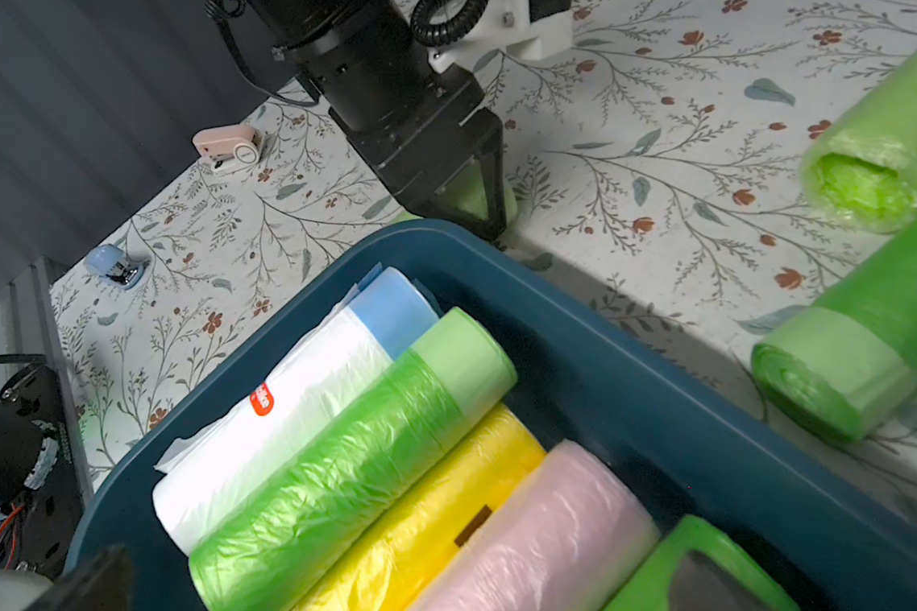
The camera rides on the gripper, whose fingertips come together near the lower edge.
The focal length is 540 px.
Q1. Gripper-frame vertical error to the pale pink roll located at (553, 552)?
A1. Down by 3.1 in

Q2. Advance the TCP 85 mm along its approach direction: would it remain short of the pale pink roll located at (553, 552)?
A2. No

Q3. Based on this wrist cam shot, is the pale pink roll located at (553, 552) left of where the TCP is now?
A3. No

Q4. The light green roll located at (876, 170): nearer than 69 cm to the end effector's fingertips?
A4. Yes

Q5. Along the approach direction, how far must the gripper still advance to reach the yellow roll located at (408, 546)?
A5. 3.5 in

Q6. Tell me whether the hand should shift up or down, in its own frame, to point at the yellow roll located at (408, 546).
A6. Down

